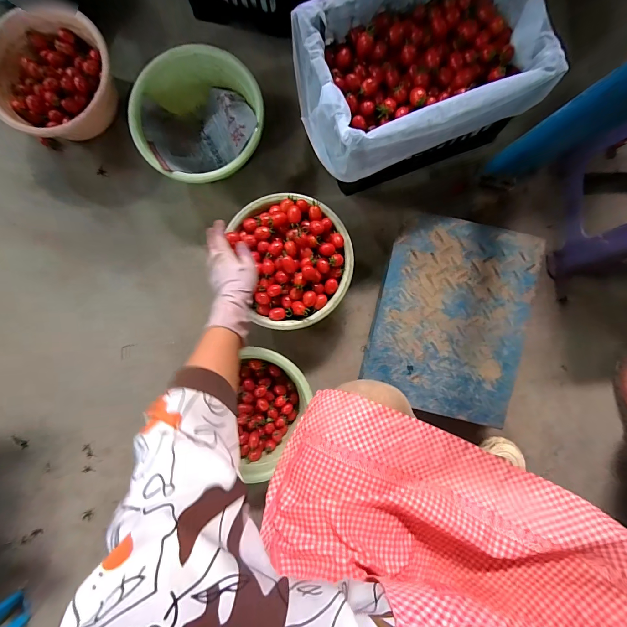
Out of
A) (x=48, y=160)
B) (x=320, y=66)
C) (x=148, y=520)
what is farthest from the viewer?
(x=48, y=160)

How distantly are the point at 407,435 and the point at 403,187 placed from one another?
56.3 centimetres

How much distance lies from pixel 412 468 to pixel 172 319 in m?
0.597

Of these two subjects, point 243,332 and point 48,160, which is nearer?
point 243,332

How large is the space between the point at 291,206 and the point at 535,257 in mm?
496

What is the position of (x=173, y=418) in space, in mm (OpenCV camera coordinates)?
(-141, 106, 326)

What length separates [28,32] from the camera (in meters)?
0.688

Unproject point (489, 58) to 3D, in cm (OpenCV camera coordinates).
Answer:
(30.6, -44.2, 56.5)

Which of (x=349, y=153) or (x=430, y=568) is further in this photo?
(x=349, y=153)

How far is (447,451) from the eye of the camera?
0.379 meters

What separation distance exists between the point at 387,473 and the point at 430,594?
5.48 inches

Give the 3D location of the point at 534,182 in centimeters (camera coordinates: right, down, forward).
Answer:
(49.7, -29.3, 72.2)

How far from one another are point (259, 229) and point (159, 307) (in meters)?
0.312

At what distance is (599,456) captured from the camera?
2.275 feet

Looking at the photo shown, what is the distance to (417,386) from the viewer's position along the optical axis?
65.0 cm

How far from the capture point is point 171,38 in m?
0.805

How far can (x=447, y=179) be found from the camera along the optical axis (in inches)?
28.61

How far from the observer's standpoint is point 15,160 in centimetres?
79.1

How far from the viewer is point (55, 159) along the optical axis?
785 mm

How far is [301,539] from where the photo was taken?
349 millimetres

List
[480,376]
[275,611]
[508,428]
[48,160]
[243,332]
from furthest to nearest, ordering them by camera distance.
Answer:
[48,160] > [508,428] > [480,376] > [243,332] > [275,611]

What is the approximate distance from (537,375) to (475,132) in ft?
1.795

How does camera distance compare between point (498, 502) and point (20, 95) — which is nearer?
point (498, 502)
